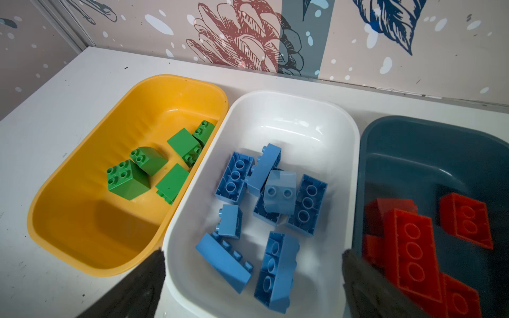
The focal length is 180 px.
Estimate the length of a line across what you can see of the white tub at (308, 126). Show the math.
Real size ~ 16.8 cm
Opposite edges: (182, 199), (353, 215)
Size in the image = sqrt((353 - 182)**2 + (215 - 199)**2) = 172 px
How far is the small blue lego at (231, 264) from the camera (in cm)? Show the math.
Real size ~ 6.3 cm
Opposite edges: (203, 236), (247, 281)
Size in the image = sqrt((247 - 203)**2 + (281 - 236)**2) = 63 px
Distance = focal length * real size / size in the image = 180 * 6.3 / 63 = 18.0 cm
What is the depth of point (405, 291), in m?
0.148
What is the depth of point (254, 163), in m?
0.252
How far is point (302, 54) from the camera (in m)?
0.357
